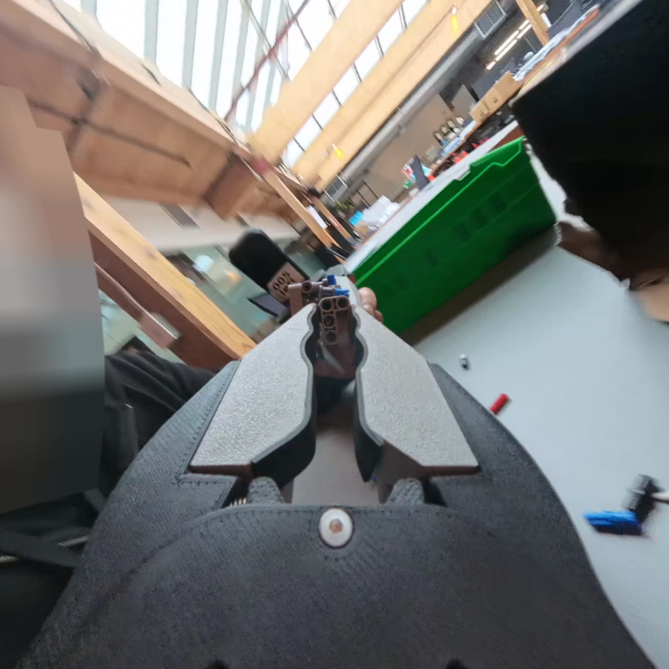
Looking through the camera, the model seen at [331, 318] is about 147 millimetres away.
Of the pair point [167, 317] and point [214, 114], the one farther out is point [214, 114].
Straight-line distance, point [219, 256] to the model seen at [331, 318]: 4905 millimetres.
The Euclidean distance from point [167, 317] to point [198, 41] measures 4843 millimetres.
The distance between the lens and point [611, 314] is 182 millimetres.
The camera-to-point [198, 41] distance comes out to 3714 millimetres.
